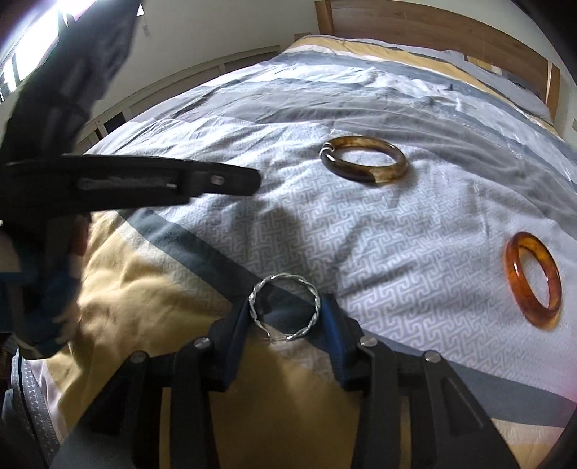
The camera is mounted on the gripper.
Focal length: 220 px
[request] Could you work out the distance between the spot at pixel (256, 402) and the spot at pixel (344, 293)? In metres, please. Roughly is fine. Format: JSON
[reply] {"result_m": 0.07}
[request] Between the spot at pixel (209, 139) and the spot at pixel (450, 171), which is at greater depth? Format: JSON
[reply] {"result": "spot at pixel (209, 139)"}
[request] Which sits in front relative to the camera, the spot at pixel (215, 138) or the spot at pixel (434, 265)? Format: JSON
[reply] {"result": "spot at pixel (434, 265)"}
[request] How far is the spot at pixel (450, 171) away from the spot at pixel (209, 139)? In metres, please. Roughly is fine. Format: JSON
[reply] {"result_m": 0.26}
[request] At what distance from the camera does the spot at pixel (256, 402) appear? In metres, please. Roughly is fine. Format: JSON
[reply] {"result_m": 0.08}
